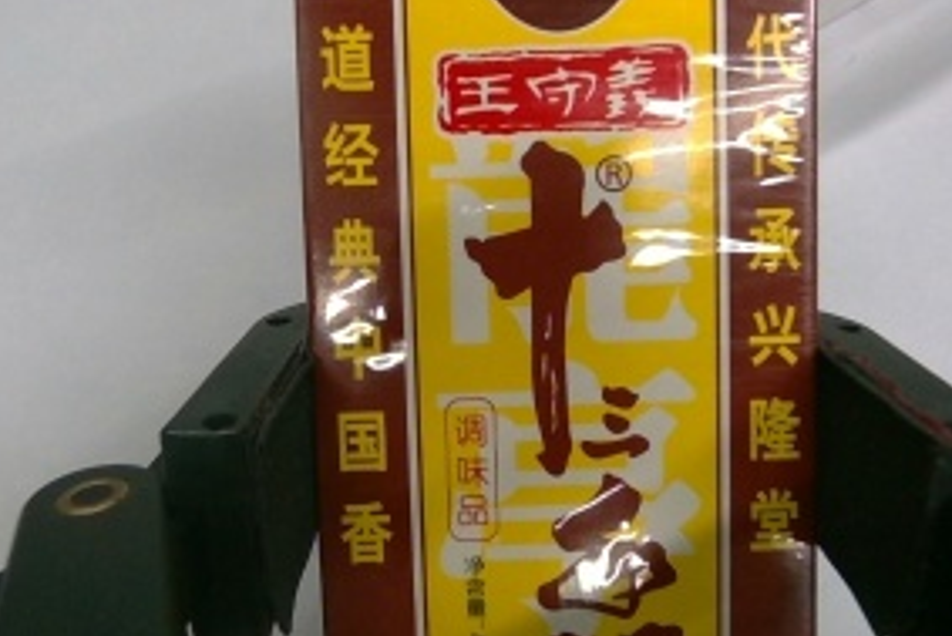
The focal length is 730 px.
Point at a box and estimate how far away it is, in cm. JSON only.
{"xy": [560, 55], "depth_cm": 7.3}
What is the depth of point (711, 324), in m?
0.075
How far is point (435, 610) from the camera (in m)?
0.077
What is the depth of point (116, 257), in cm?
16.2
